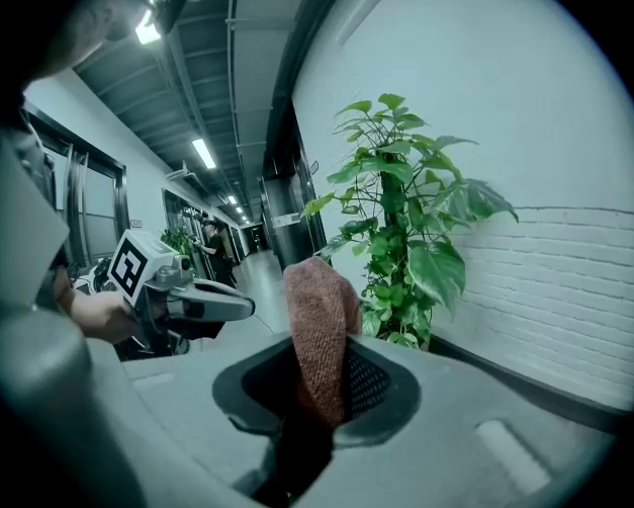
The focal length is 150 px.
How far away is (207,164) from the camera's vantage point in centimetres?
253.7

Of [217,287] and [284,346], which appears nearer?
[284,346]

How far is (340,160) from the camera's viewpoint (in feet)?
4.506

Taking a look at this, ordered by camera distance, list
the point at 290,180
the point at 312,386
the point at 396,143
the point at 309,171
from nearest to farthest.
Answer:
the point at 312,386 < the point at 396,143 < the point at 309,171 < the point at 290,180

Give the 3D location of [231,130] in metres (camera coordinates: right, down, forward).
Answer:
(-1.537, -2.198, 2.084)

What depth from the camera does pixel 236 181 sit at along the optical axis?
3.938 meters

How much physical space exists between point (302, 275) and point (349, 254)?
164.0 cm

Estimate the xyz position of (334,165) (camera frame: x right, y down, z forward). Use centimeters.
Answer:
(17.8, -93.8, 148.3)

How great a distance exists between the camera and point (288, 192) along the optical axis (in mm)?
3371

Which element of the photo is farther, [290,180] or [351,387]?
[290,180]

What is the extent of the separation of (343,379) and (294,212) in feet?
11.747

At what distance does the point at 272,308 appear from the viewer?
229.5 centimetres

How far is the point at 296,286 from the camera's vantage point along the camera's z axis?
0.101 metres

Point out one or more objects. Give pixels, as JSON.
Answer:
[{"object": "distant person", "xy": [214, 253]}]

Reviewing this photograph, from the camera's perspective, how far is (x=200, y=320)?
6.37 inches

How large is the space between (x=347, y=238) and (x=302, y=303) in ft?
2.366

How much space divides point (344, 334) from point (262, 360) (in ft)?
0.157

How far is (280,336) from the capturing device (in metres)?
0.084
